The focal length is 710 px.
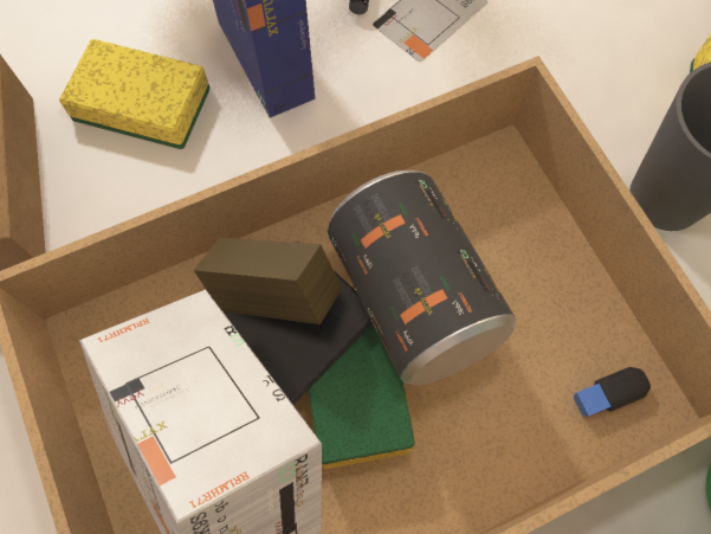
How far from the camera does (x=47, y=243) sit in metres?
0.511

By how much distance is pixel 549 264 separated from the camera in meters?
0.501

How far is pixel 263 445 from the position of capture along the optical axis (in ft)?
1.009

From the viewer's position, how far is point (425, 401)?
0.466 metres

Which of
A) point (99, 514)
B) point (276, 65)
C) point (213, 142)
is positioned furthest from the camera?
point (213, 142)

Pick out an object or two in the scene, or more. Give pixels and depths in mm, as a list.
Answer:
- block (270, 278): 394 mm
- sponge (136, 94): 524 mm
- can (419, 277): 384 mm

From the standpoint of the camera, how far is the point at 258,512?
0.313 metres

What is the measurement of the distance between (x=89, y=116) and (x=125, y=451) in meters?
0.279

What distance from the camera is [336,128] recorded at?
0.545 metres

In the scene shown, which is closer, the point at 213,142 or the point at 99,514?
the point at 99,514

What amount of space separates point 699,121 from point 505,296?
0.586 ft

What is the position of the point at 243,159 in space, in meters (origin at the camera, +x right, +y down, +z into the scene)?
(-0.084, -0.081, 0.535)

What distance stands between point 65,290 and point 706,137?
0.448 meters

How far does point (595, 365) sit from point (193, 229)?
0.283 m

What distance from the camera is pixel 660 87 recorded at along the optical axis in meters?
0.558

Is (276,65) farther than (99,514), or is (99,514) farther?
(276,65)

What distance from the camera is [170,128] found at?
513 mm

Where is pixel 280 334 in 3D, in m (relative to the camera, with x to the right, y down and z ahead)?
(-0.046, 0.042, 0.438)
